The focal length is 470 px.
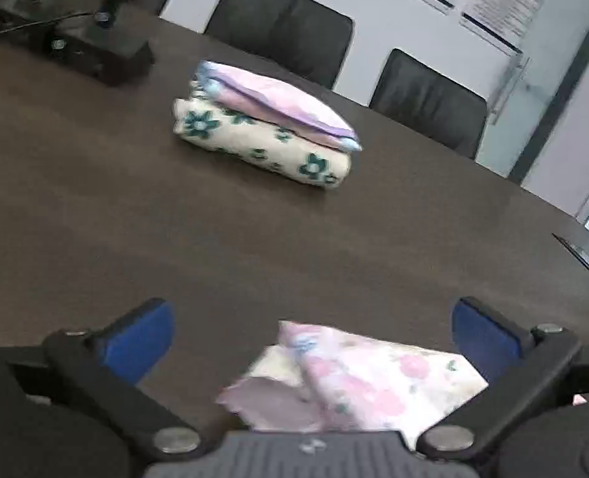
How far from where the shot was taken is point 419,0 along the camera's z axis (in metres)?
2.870

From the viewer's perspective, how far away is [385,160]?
2.482 feet

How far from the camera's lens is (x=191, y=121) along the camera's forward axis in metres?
0.415

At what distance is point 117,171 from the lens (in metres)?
0.331

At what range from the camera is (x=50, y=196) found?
264 mm

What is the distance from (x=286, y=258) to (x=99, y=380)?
264 millimetres

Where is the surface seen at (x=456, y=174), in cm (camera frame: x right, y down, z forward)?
(34.6, -13.5, 96.1)

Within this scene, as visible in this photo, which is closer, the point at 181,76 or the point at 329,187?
the point at 329,187

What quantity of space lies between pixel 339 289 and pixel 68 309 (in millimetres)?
193

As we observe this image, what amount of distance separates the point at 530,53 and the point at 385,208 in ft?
11.050

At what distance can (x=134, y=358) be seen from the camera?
0.364 ft

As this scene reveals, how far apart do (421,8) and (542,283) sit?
289.1 cm

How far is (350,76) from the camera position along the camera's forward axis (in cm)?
309.8

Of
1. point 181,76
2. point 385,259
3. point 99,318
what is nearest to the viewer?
point 99,318

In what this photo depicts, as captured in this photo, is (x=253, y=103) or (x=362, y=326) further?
(x=253, y=103)

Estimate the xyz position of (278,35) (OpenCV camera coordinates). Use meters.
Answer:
(-0.059, -0.679, 1.477)

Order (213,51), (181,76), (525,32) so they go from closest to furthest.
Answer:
1. (181,76)
2. (213,51)
3. (525,32)

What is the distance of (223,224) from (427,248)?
0.807 ft

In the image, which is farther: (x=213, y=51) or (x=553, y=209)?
(x=553, y=209)

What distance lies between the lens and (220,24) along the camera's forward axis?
1.401m

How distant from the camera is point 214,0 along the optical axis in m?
2.770

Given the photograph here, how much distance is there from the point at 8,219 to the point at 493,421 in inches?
9.93

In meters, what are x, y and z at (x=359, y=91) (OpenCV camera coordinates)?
(0.450, -1.019, 3.144)
